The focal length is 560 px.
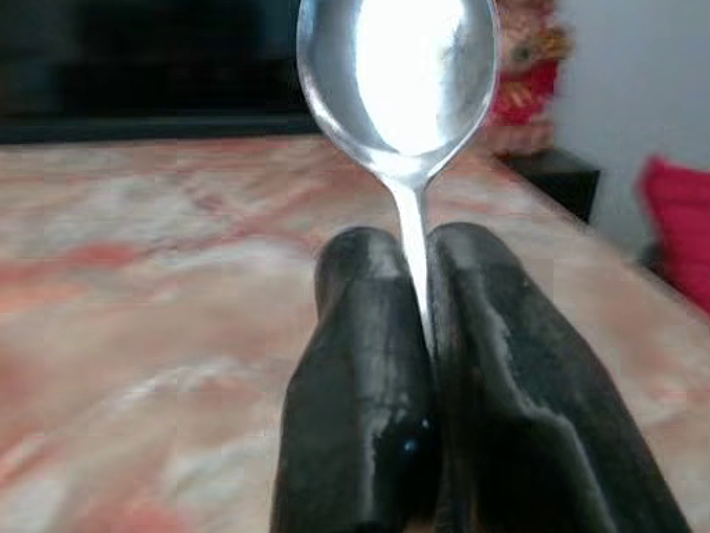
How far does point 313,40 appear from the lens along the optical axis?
0.368 ft

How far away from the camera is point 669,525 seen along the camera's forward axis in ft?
0.196

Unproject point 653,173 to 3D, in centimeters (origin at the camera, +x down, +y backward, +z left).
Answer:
(-15.5, -91.7, -49.5)

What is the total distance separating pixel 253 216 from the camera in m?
0.578

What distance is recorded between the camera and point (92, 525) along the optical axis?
9.48 inches

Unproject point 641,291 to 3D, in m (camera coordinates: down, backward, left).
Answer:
(0.021, -0.467, -0.242)

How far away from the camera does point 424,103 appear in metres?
0.112

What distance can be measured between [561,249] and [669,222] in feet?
1.496

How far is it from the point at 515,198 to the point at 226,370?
0.449 meters

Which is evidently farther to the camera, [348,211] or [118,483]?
[348,211]

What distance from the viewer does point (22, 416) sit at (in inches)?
11.85

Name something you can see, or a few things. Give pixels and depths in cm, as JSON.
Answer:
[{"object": "spoon", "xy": [399, 51], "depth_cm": 11.2}]

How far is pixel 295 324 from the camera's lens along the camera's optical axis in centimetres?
39.4

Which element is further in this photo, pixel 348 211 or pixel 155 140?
pixel 155 140

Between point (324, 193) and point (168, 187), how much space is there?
0.187 m

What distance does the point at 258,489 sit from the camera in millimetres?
262

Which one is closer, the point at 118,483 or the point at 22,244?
the point at 118,483

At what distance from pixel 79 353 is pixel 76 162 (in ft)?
1.695
